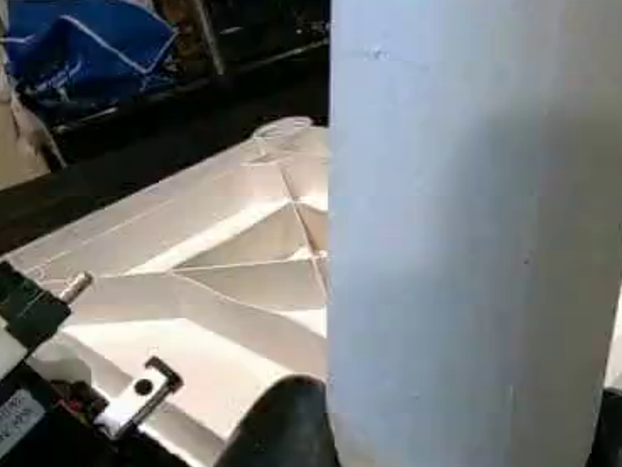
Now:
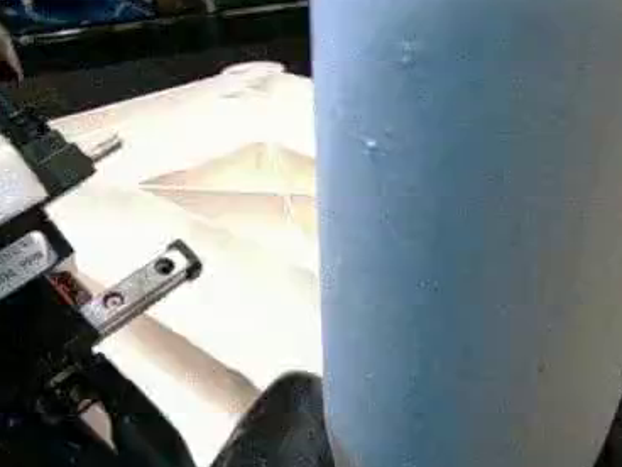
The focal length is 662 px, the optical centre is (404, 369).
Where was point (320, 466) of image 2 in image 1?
on the gripper
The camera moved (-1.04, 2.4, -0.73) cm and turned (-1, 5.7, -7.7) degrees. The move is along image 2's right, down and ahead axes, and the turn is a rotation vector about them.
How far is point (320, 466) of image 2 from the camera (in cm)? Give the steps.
Same point in image 1: it moves with the camera, so can't triangulate
Depth by eye ≈ 8.2 cm
